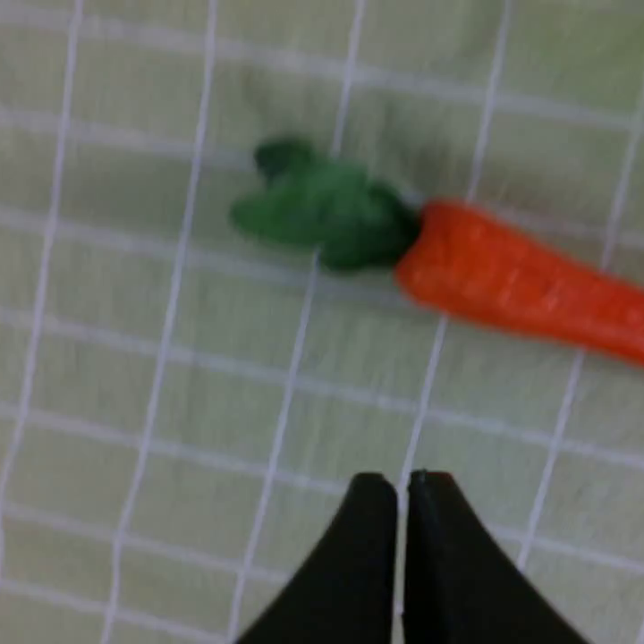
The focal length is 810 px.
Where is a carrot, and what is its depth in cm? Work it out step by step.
Pixel: (475, 271)
Edge pixels: (518, 335), (551, 250)
Span in pixels = sqrt((551 - 518)^2 + (335 - 250)^2) = 91 px
Real span: about 2.8 cm
Depth = focal length * real span / span in pixels = 810 * 2.8 / 91 = 24.9 cm
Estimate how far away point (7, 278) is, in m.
0.293
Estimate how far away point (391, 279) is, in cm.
27.6
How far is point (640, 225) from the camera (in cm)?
26.5
